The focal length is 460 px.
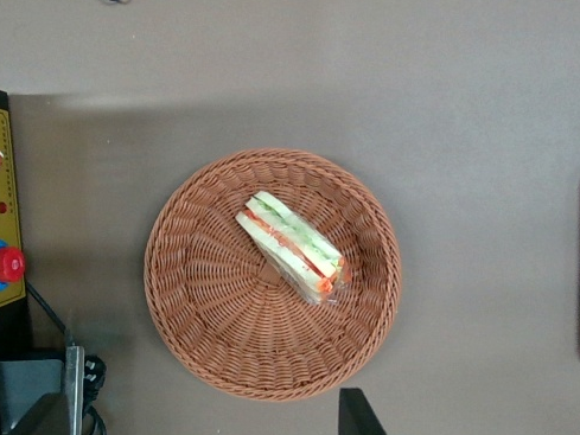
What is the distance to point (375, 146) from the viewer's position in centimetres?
56.7

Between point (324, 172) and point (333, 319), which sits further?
point (333, 319)

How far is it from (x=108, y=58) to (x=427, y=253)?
459 millimetres

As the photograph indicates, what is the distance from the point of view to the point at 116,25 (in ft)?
1.830

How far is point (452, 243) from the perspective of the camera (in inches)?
22.61

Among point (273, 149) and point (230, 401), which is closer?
point (273, 149)

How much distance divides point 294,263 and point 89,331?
31.2 centimetres

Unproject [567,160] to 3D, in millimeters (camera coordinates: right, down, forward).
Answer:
(334, -68, 567)

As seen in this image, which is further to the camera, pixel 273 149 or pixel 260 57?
pixel 260 57

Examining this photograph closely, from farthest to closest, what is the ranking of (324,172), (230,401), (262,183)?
(230,401) → (262,183) → (324,172)

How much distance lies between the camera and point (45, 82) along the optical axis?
0.563 meters

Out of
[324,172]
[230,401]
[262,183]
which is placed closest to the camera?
[324,172]

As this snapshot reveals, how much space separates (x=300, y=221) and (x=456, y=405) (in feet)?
1.071

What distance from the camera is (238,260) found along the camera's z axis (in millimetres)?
559

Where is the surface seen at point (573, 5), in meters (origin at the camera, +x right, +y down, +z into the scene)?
(0.329, -0.246, 0.555)

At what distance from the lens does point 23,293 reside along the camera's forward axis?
0.562 m

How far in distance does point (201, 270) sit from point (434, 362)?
31.8 centimetres

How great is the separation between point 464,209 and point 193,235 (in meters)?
0.333

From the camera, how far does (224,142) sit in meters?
0.567

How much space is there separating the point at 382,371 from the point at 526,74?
40.2 centimetres

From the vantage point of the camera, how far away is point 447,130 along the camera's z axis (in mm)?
565

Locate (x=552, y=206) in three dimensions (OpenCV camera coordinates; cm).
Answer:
(31.9, -1.3, 57.1)

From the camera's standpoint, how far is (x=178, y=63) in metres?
0.561
